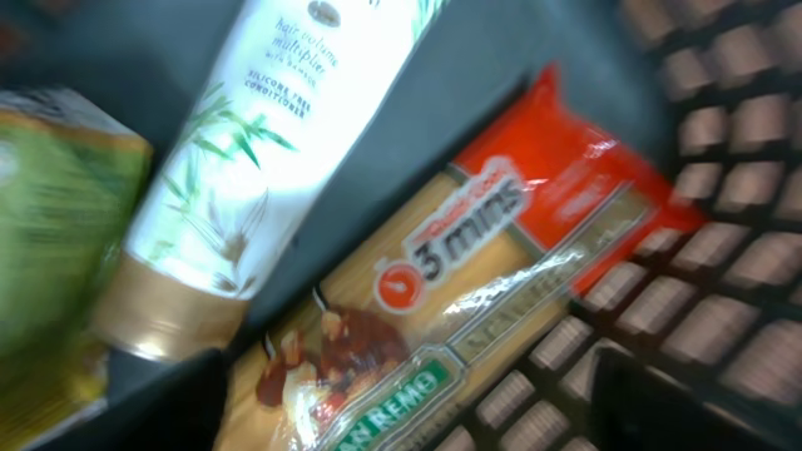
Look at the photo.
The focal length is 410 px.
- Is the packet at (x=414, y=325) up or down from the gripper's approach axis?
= down
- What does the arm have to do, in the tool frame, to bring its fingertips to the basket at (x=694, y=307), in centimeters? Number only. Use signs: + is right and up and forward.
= 10.9, -2.0, 5.0
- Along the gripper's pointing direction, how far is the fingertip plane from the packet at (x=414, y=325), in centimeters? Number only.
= 5.3
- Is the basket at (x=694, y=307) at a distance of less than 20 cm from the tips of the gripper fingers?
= yep
